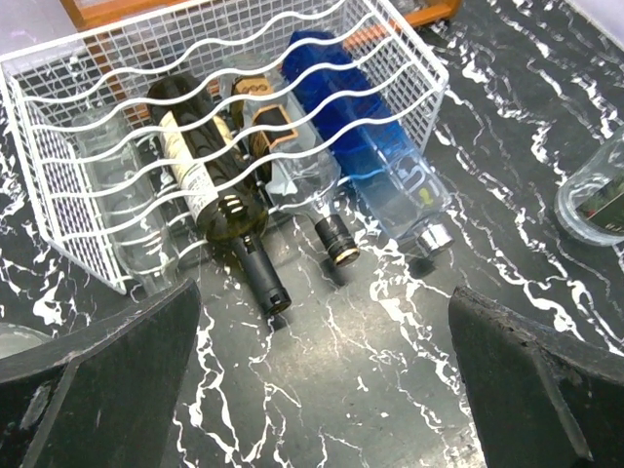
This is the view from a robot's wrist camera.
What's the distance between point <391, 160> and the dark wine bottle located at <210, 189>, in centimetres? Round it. 18 centimetres
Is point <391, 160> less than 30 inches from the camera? yes
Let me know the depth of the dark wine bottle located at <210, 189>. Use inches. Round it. 16 inches
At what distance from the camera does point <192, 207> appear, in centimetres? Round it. 42 centimetres
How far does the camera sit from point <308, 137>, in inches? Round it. 18 inches
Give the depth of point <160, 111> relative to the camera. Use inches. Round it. 18 inches
